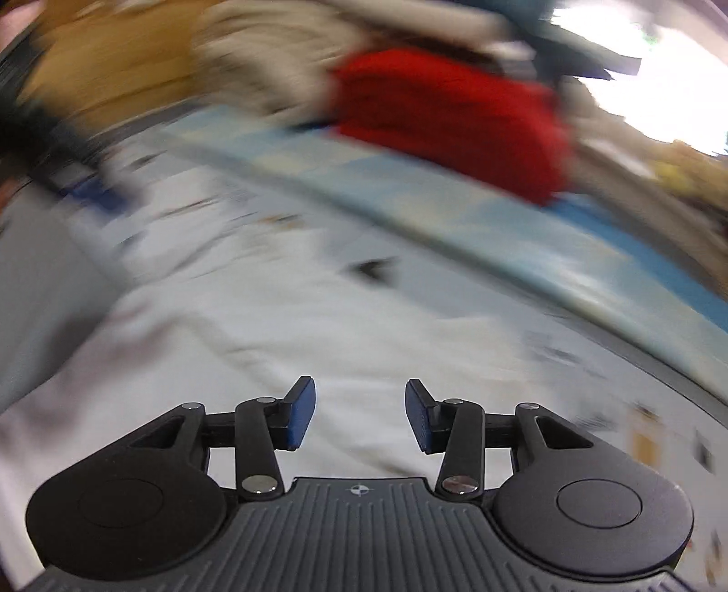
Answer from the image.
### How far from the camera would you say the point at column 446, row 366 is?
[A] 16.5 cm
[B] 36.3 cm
[B] 36.3 cm

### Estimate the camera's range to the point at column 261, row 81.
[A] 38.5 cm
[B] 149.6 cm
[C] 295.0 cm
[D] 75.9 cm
[D] 75.9 cm

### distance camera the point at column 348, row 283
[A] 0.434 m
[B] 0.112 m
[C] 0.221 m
[A] 0.434 m

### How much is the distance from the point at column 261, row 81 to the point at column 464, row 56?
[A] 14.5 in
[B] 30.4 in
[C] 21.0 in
[C] 21.0 in

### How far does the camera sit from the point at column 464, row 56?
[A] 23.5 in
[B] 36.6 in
[A] 23.5 in

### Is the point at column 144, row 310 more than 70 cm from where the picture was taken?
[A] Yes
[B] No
[B] No

